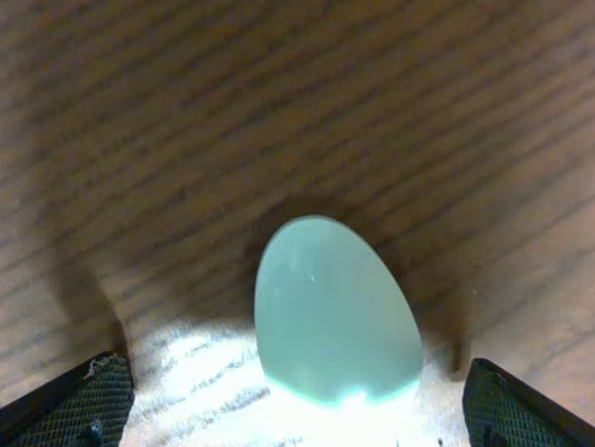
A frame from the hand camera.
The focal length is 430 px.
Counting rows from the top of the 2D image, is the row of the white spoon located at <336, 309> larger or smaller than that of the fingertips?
smaller
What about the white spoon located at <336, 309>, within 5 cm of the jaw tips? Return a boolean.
true
